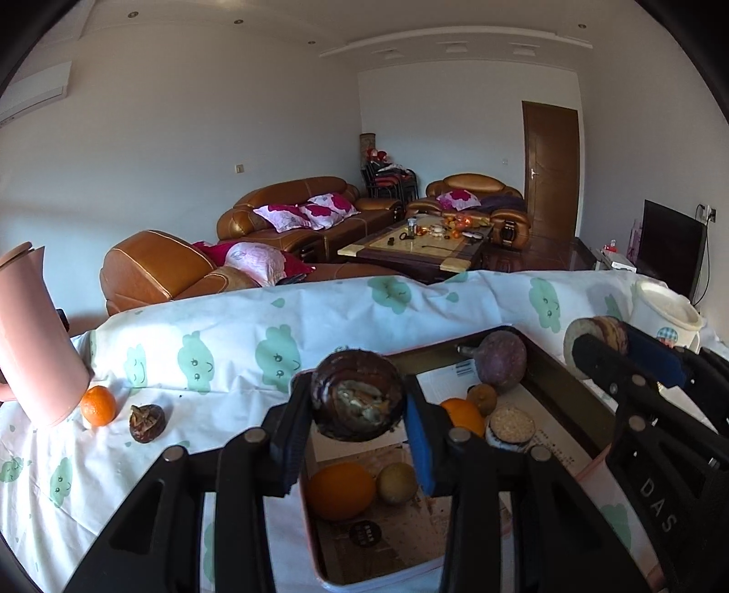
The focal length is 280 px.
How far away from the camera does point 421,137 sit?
11.856 feet

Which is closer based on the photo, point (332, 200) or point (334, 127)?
point (332, 200)

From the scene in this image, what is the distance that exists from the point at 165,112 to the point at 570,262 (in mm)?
4497

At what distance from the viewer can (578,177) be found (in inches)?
108.10

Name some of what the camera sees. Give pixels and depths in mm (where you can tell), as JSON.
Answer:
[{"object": "yellowish fruit", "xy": [397, 482], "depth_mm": 137}, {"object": "dark brown fruit", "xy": [358, 395], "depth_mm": 95}, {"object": "pink jug", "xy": [39, 338]}, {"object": "purple fruit", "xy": [501, 361], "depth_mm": 193}, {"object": "loose orange", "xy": [98, 405]}, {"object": "pink-rimmed tray", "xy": [588, 470]}]

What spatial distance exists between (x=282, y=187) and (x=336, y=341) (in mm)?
2859

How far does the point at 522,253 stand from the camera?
286.6 centimetres

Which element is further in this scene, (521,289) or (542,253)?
(542,253)

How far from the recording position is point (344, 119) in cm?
354.4

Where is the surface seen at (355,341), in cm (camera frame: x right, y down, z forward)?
(-0.1, 2.6, 25.0)

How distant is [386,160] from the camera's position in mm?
3842

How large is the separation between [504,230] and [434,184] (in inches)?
51.14

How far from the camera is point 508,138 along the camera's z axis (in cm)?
302.7

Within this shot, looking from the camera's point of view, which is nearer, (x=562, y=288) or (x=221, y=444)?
(x=221, y=444)

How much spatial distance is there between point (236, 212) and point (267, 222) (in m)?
0.35

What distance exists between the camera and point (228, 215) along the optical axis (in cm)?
225.8

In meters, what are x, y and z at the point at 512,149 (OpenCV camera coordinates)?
(2.269, -2.358, 3.084)

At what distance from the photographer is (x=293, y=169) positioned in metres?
2.98
